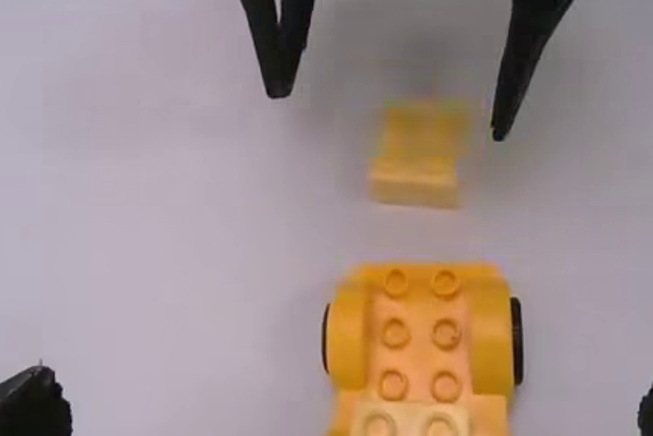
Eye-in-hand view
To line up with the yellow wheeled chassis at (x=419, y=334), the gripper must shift right.
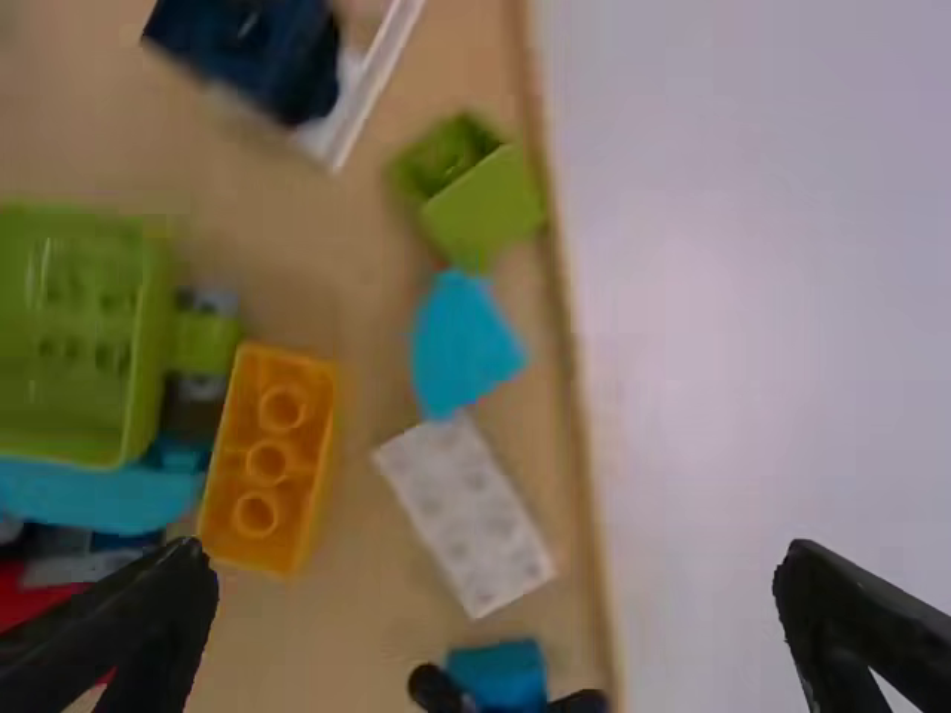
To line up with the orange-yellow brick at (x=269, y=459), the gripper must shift left.
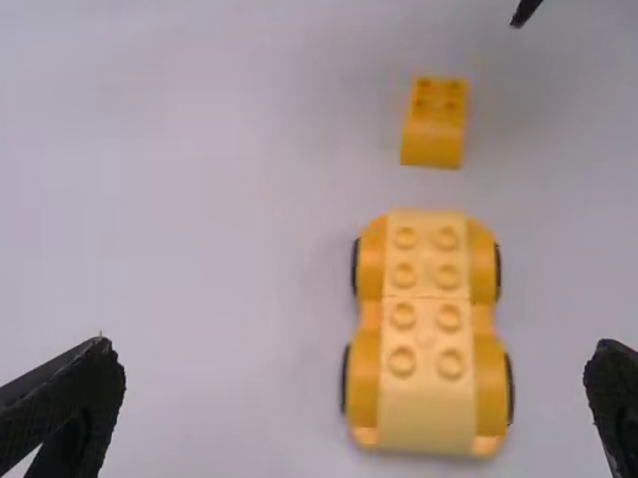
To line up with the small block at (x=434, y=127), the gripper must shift right.
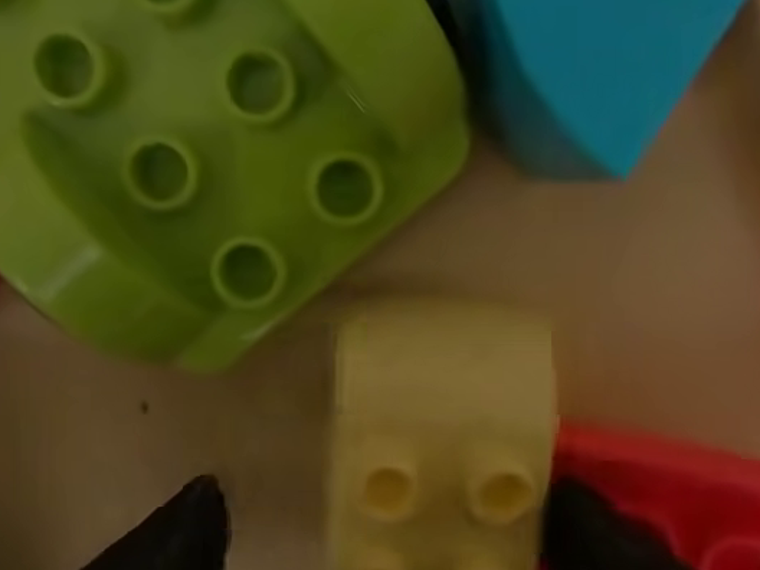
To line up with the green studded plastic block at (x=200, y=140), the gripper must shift left.
